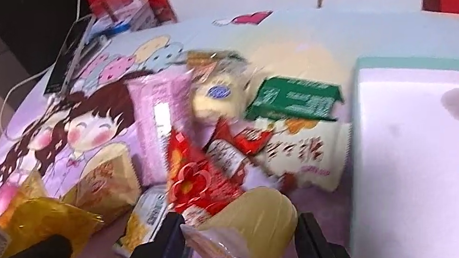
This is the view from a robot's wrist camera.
With x growing to the right, is centre_x minus the white bag near (302, 160)'s x less than zero? Answer: yes
With the gripper at the image centre, which of its sides is less likely to bump the white bag near (302, 160), left or right? Answer: left
Tearing strips off a print of this image starting at its bottom, which of the green packet near (295, 99) or the pale yellow jelly cup is torn away first? Answer: the pale yellow jelly cup
